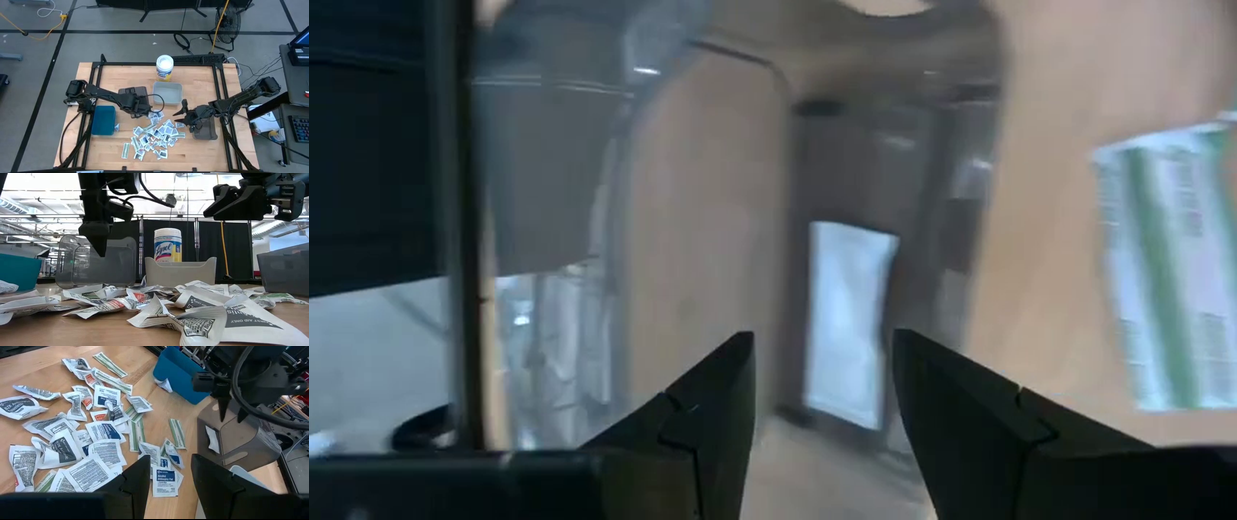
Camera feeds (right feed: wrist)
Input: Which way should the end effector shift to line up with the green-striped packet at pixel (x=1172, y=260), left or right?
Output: right
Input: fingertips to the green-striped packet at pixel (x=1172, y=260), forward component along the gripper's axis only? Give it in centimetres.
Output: 3.7
